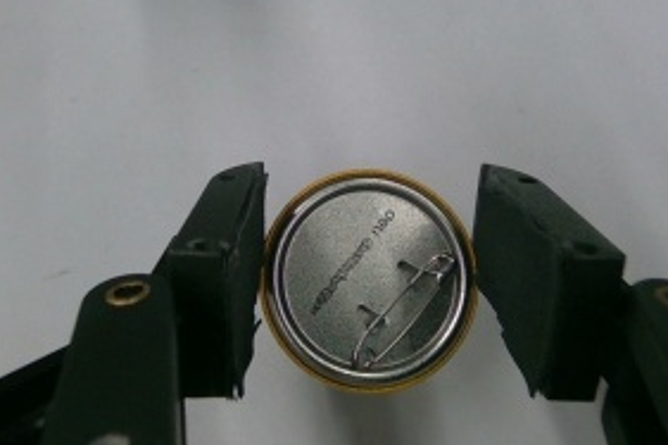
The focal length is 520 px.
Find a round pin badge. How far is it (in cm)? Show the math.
Position in the image: (367, 279)
Edges: (368, 172), (368, 391)
Size in the image = 391 − 172 = 219 px
True size ≈ 3.6 cm
Distance = focal length × true size ÷ size in the image = 520 × 3.6 ÷ 219 = 8.5 cm
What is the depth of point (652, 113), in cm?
15.6
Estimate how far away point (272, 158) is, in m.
0.158
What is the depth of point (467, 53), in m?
0.169
